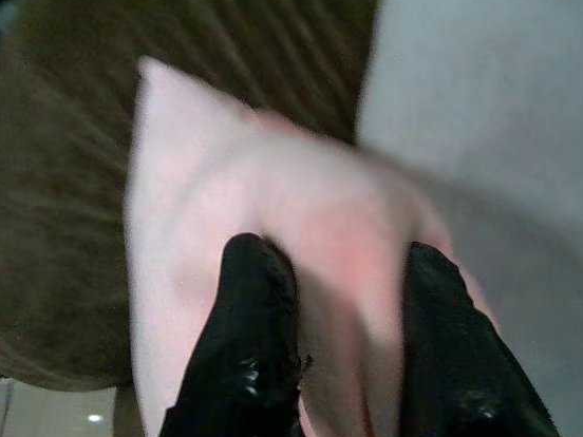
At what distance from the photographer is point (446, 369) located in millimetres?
61

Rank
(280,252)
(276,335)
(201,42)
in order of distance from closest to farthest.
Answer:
(276,335)
(280,252)
(201,42)

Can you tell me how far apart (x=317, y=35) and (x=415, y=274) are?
38.0 cm

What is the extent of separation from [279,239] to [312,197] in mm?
11

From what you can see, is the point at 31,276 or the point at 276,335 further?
the point at 31,276

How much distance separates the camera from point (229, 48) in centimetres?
43.6

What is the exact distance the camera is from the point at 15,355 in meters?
0.500

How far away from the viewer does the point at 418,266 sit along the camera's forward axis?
0.073m

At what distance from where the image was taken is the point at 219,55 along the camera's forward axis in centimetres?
44.3

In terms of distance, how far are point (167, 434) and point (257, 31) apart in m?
0.416

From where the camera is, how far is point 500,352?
6.2 centimetres

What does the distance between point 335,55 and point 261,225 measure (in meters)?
0.352

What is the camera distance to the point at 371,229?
0.256 ft

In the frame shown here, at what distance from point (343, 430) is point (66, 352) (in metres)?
0.547

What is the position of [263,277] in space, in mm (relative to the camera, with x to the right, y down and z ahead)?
(-5, 10, 73)

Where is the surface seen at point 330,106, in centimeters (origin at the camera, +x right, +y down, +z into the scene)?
(4.1, -11.7, 44.8)

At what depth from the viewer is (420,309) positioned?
0.223ft

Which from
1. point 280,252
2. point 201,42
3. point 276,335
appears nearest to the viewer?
point 276,335

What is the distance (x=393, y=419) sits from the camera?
68mm

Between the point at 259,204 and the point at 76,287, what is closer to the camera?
the point at 259,204

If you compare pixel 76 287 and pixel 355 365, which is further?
pixel 76 287

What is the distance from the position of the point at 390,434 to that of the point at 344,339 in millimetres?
16

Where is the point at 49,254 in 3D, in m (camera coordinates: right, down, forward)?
(-0.285, 0.043, 0.509)
